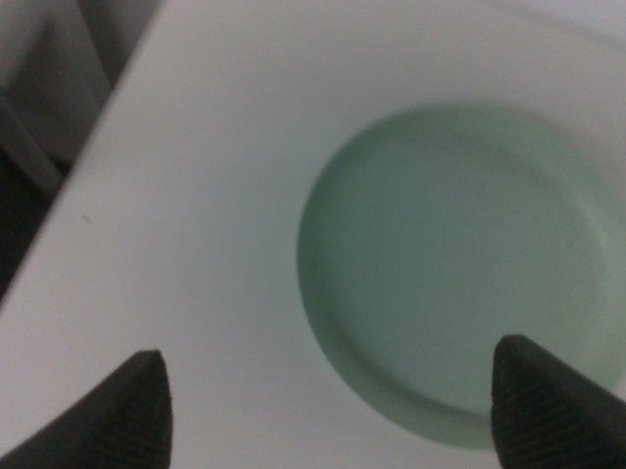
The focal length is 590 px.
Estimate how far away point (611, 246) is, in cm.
34.0
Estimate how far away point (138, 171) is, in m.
0.325
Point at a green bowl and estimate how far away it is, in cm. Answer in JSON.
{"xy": [472, 266], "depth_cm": 33.2}
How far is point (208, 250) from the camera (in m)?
0.316
